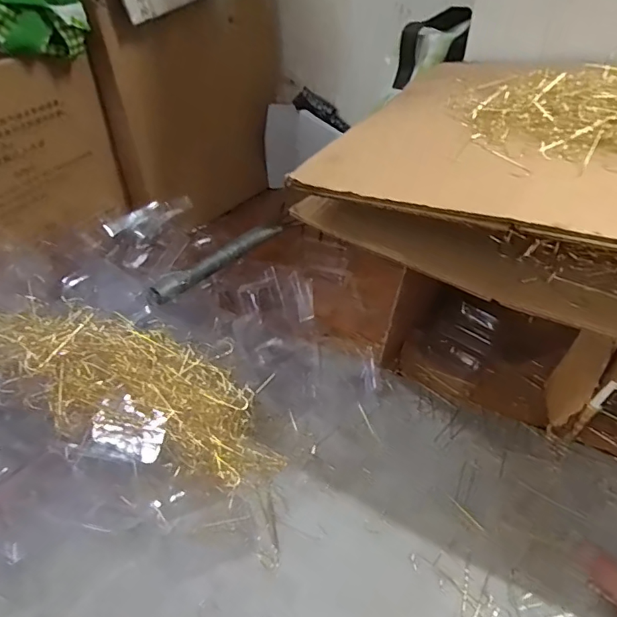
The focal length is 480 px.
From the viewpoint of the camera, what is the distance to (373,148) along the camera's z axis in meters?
0.393

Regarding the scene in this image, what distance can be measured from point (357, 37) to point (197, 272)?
1.520 feet

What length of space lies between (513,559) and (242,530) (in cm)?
22.1

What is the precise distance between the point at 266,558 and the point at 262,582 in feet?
0.060

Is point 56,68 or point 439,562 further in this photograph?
point 56,68

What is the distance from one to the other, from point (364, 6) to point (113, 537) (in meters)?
0.759

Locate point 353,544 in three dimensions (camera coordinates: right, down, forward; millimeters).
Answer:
(37, 194, 392)

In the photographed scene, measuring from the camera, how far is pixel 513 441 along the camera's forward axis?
0.465 m

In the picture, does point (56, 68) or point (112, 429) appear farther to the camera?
point (56, 68)

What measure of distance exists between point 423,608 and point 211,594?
0.160m

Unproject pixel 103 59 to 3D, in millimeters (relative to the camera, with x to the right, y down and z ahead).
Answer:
(-245, -297, 592)

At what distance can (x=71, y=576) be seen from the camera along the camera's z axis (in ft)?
1.234

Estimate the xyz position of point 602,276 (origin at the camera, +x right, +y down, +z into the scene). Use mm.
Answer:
(205, -22, 333)

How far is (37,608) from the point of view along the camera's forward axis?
358 mm

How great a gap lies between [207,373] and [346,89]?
1.909 ft

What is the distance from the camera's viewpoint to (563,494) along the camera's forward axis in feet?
1.374

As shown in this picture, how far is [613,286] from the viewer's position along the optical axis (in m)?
0.326

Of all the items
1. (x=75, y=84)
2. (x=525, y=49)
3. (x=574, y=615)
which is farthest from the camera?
(x=75, y=84)

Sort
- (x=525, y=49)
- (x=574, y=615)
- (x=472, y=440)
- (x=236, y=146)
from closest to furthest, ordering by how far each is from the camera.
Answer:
(x=574, y=615), (x=472, y=440), (x=525, y=49), (x=236, y=146)

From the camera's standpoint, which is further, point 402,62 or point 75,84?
point 402,62

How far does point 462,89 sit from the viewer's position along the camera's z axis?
0.492 m

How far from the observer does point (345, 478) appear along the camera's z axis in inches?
17.30

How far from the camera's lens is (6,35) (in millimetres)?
514
